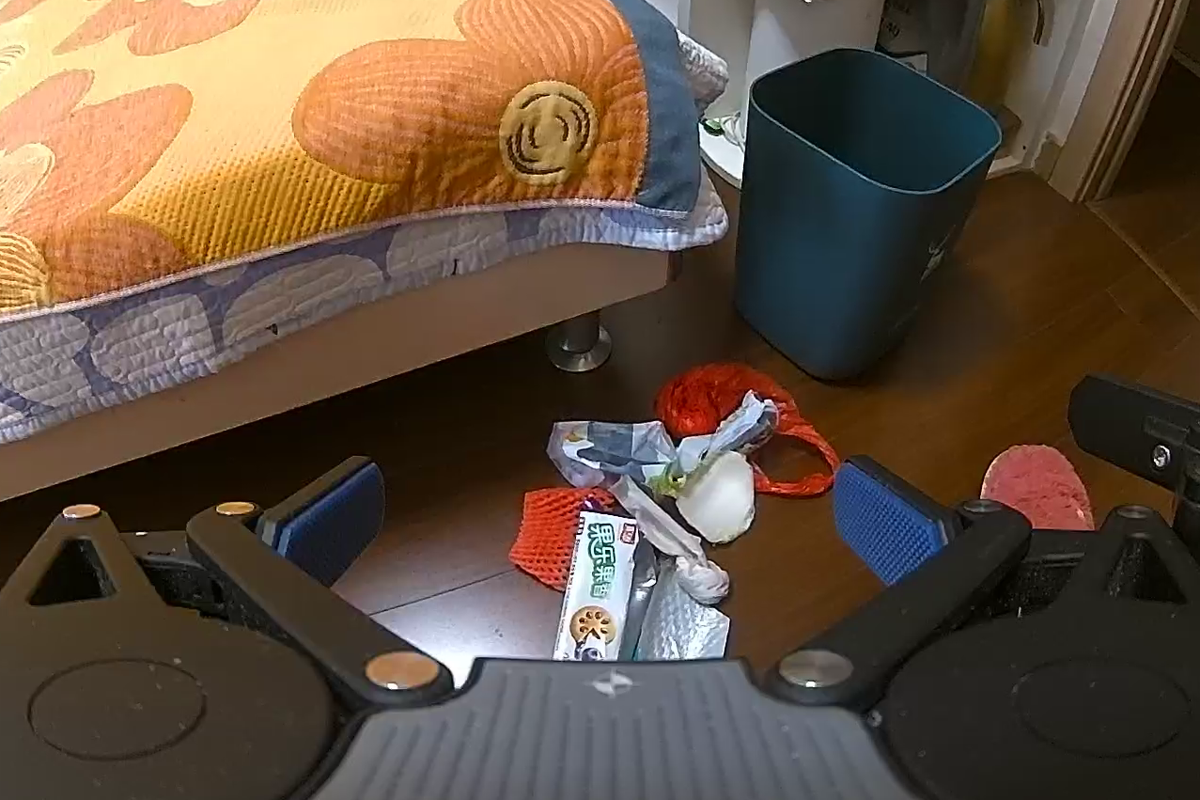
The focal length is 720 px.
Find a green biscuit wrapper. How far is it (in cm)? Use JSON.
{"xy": [595, 595], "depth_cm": 54.5}
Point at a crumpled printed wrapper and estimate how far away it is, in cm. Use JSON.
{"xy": [604, 445], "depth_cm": 64.0}
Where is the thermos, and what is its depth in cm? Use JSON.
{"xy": [1008, 31], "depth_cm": 87.4}
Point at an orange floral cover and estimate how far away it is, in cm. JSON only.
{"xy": [242, 73], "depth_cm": 45.6}
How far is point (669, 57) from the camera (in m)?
0.514
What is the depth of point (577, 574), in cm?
55.5
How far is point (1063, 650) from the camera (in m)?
0.056
